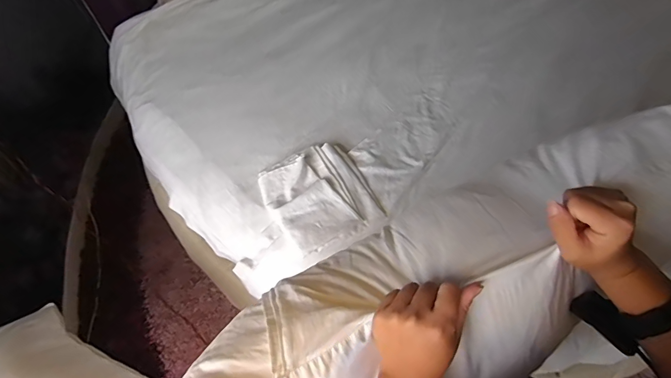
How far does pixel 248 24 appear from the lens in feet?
4.07

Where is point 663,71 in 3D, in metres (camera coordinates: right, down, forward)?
(1.252, -0.451, 1.442)

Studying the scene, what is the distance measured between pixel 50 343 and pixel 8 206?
57.7 cm

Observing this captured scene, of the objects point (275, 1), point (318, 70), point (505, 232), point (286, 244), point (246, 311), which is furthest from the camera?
point (275, 1)

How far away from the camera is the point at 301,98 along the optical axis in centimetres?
110.7

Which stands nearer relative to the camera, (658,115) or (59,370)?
(658,115)

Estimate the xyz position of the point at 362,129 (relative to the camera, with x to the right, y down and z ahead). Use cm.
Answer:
(7.5, -16.5, 107.1)

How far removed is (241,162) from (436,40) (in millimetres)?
742

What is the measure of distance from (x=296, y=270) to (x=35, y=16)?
1.21m

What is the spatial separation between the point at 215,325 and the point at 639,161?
49.05 inches

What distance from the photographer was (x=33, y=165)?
1295mm

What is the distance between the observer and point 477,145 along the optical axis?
1020 mm

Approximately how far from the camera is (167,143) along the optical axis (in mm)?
1032

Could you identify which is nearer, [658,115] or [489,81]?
[658,115]

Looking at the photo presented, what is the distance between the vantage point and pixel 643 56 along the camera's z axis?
4.831 ft

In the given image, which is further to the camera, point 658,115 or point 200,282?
point 200,282

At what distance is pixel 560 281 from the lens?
395 millimetres

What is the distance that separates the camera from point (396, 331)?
0.36 m

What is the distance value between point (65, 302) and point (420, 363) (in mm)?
1296

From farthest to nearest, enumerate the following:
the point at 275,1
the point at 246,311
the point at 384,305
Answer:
the point at 275,1 → the point at 246,311 → the point at 384,305

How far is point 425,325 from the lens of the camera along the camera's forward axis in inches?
13.43

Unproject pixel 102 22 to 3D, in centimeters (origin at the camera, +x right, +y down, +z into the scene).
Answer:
(-75.6, -54.1, 129.1)

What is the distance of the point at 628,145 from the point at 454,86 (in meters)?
0.77
